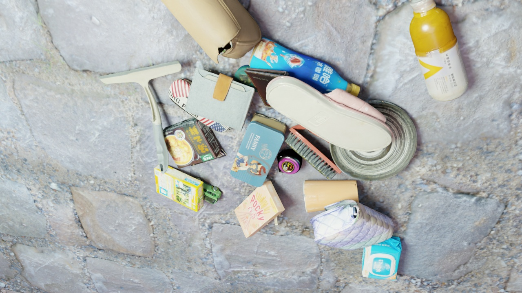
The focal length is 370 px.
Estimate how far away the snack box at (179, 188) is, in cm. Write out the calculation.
Edge pixels: (154, 174), (203, 198)
Physical span ≈ 14.2 cm
Span in pixels = √((203 - 154)² + (198 - 174)²) = 55 px
Depth = focal length × physical span / span in pixels = 370 × 14.2 / 55 = 95.5 cm
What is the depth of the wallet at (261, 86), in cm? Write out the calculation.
Edge pixels: (246, 73), (288, 74)
Physical span ≈ 8.5 cm
Span in pixels = √((288 - 246)² + (74 - 73)²) = 42 px
Depth = focal length × physical span / span in pixels = 370 × 8.5 / 42 = 74.9 cm
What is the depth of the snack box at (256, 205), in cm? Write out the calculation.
Edge pixels: (239, 223), (277, 194)
Physical span ≈ 12.2 cm
Span in pixels = √((277 - 239)² + (223 - 194)²) = 48 px
Depth = focal length × physical span / span in pixels = 370 × 12.2 / 48 = 94.0 cm
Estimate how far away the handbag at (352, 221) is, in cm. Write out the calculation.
Edge pixels: (314, 240), (393, 222)
Physical span ≈ 18.8 cm
Span in pixels = √((393 - 314)² + (240 - 222)²) = 81 px
Depth = focal length × physical span / span in pixels = 370 × 18.8 / 81 = 85.9 cm
